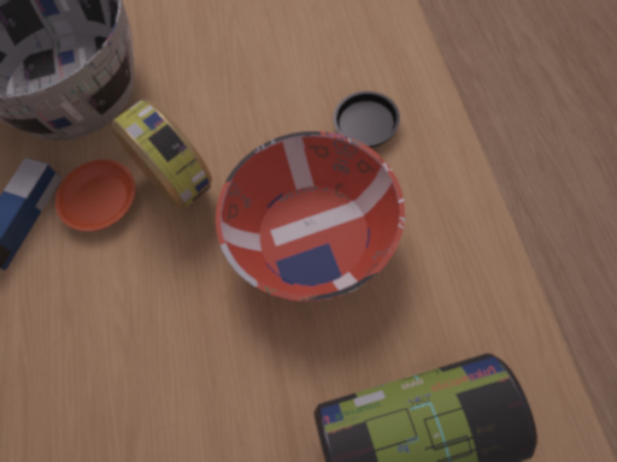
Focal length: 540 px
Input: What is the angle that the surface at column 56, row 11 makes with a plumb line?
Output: 16 degrees
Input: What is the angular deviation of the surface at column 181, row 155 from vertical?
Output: 42 degrees
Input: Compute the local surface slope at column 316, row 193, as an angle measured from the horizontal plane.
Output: 1 degree
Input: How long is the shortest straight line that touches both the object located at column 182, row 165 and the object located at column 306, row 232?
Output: 1.7 centimeters
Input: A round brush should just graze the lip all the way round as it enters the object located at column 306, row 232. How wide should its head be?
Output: 12.9 centimeters
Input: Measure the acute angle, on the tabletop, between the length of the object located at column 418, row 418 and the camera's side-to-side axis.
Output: 16 degrees
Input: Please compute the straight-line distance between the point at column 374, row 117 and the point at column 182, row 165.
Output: 17.8 centimeters
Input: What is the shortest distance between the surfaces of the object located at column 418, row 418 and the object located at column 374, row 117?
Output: 19.2 centimeters
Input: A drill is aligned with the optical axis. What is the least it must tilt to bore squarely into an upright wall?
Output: 65 degrees
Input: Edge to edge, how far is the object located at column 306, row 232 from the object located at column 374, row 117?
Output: 3.2 centimeters
